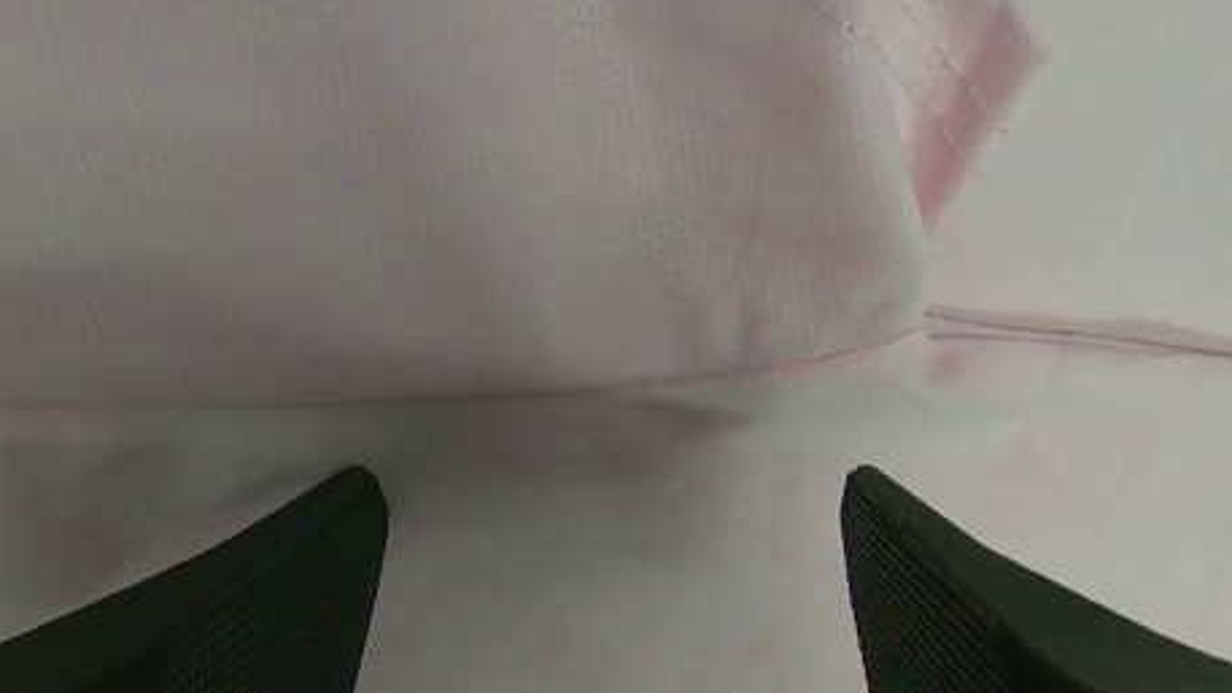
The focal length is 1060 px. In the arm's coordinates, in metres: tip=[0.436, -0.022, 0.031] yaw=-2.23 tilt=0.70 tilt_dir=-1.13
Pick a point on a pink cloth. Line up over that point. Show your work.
Pink cloth: pixel (589, 106)
Going straight down, the gripper lands at: (572, 456)
Gap right in the image ≈ 0.003 m
Gap up in the image ≈ 0.052 m
Image right, in the arm's axes = (cos(yaw), sin(yaw)) = (cos(-2.23), sin(-2.23)) = (-0.612, -0.790)
Image up, in the arm's axes = (-sin(yaw), cos(yaw)) = (0.790, -0.612)
Move = gap right × image right + gap up × image up = 0.003 × (-0.612, -0.790) + 0.052 × (0.790, -0.612) = (0.039, -0.034) m
Goal = tip + move = (0.436, -0.022) + (0.039, -0.034) = (0.475, -0.056) m
Distance to move = √(0.039² + (-0.034)²) = 0.052 m
Lined up before the move (within 0.02 m)? 0.052 ≥ 0.02, so no
